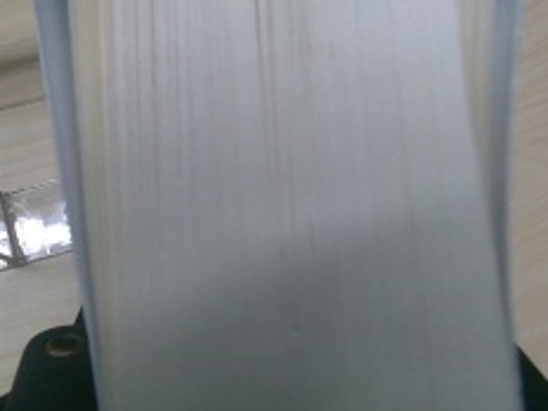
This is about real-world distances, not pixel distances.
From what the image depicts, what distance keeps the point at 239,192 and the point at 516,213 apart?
1.161ft

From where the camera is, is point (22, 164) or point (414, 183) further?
point (22, 164)

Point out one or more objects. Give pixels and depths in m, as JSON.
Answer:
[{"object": "pages", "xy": [277, 211], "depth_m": 0.061}]

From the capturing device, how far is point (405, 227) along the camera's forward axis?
64 mm

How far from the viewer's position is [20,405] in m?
0.065

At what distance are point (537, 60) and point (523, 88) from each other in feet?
0.086

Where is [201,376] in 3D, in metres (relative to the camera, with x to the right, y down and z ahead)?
(-0.008, 0.020, 0.059)

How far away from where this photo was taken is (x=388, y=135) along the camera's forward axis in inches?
2.53

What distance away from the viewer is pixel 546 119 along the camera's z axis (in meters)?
0.397

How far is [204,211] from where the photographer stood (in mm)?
60

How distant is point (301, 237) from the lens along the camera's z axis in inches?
2.42

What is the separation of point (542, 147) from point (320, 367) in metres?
0.380

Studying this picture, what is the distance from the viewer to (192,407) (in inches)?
2.30

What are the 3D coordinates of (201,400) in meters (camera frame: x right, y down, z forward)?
(-0.008, 0.023, 0.059)

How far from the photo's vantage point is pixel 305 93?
6.3 cm

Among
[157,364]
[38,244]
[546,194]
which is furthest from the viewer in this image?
[546,194]

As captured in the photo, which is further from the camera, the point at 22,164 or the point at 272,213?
the point at 22,164

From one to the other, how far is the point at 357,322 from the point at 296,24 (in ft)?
0.119
